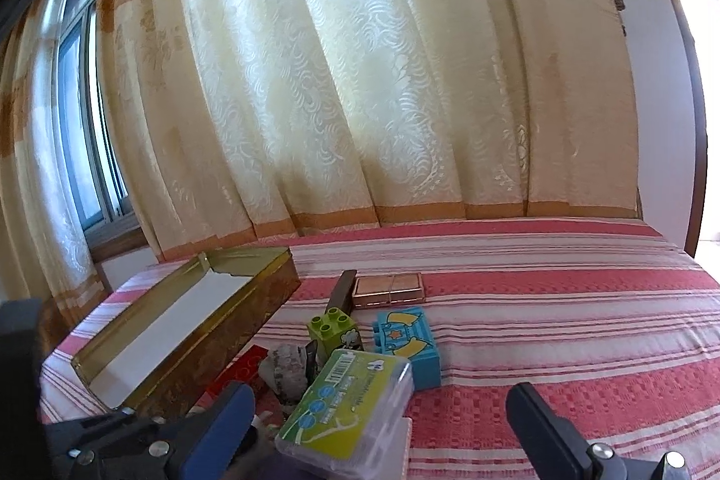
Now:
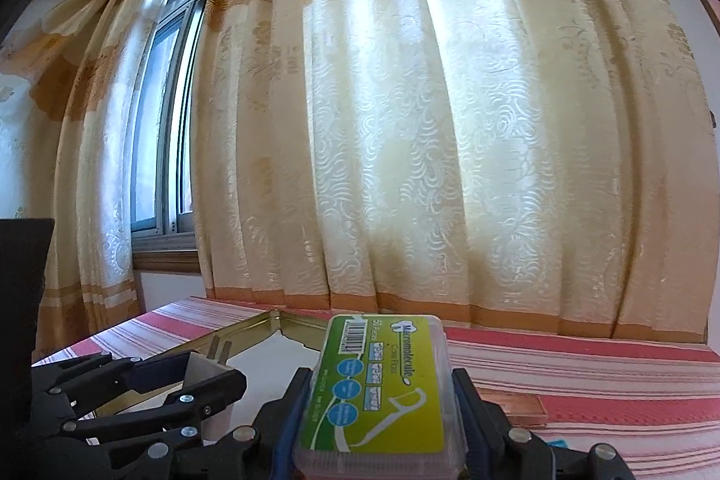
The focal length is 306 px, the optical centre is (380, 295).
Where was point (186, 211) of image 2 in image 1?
[125, 194]
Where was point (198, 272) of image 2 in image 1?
[146, 244]
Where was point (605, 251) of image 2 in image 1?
[497, 134]
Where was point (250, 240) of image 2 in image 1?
[179, 201]
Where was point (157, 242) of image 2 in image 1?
[108, 231]
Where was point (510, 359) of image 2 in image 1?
[409, 247]
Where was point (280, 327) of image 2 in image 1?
[210, 266]
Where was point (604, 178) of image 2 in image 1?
[483, 66]
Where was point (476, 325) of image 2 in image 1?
[384, 223]
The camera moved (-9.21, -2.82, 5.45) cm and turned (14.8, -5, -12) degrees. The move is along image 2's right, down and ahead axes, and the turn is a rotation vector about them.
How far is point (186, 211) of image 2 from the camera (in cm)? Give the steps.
Same point in image 1: (125, 194)
Lens distortion: too large to triangulate
Depth: about 82.4 cm
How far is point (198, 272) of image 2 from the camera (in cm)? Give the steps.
Same point in image 1: (146, 244)
Lens distortion: too large to triangulate
Depth: about 69.4 cm
